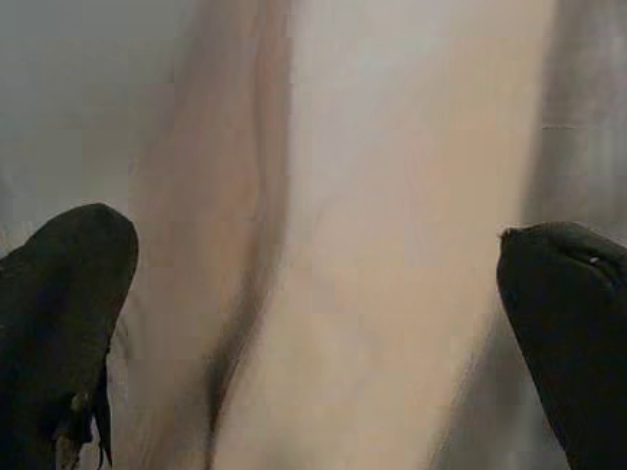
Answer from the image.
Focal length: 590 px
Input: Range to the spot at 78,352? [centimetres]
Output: 7.7 cm.
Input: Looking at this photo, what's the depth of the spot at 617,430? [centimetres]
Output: 7.6 cm.
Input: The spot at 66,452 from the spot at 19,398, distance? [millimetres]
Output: 15 mm.
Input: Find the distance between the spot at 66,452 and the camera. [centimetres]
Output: 7.5 cm.
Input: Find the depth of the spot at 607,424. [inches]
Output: 3.0 in.
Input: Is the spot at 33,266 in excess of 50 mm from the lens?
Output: Yes.
